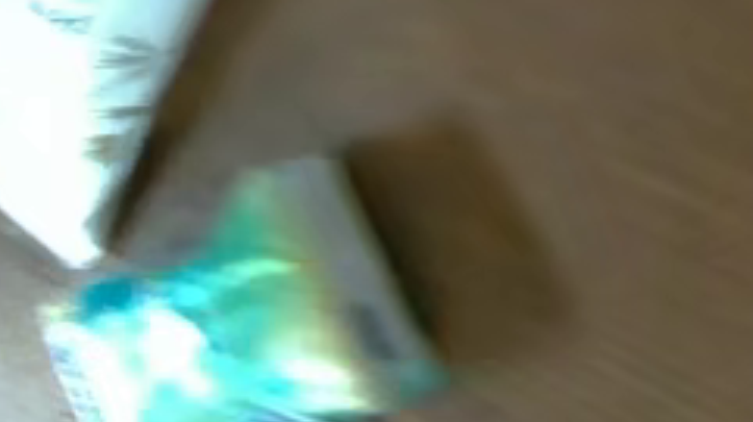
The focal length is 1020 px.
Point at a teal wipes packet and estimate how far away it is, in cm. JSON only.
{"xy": [235, 351], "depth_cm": 19.1}
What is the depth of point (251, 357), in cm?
19.1
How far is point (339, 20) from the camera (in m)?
0.211
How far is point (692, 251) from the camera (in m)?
0.181
